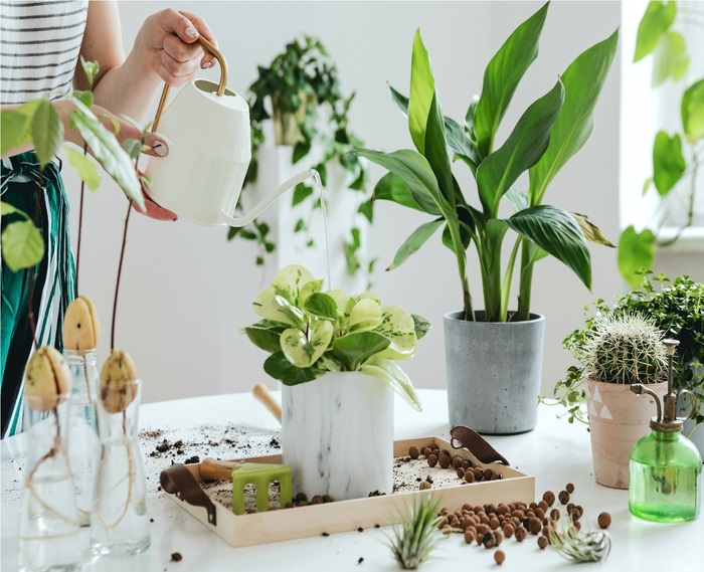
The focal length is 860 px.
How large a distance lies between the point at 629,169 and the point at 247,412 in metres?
1.62

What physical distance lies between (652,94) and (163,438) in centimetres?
199

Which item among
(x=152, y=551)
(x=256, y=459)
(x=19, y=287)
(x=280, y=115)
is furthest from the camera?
(x=280, y=115)

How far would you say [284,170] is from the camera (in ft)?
8.11

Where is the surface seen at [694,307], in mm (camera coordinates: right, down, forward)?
(452, 28, 1135)

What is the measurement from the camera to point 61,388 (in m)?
0.68

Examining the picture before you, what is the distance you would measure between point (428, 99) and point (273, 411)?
21.1 inches

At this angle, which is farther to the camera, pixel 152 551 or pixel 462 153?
pixel 462 153

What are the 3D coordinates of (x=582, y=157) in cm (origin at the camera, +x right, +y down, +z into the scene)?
(69, -38, 257)

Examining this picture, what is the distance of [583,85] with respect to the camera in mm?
1258

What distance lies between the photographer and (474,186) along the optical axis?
2.90 m

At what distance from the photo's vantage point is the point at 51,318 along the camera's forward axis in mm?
1372

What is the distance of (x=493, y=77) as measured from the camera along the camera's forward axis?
4.20ft

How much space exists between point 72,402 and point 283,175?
169 centimetres

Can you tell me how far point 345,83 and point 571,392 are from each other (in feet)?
6.09

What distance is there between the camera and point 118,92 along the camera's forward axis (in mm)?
1479

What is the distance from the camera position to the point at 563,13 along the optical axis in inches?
102

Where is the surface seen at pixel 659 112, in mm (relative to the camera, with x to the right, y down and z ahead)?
(942, -533, 2637)

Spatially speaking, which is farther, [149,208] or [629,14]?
[629,14]

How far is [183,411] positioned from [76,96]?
32.0 inches

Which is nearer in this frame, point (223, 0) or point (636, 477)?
point (636, 477)

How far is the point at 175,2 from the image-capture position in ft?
8.43

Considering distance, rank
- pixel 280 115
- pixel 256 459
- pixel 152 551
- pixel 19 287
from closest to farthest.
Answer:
1. pixel 152 551
2. pixel 256 459
3. pixel 19 287
4. pixel 280 115
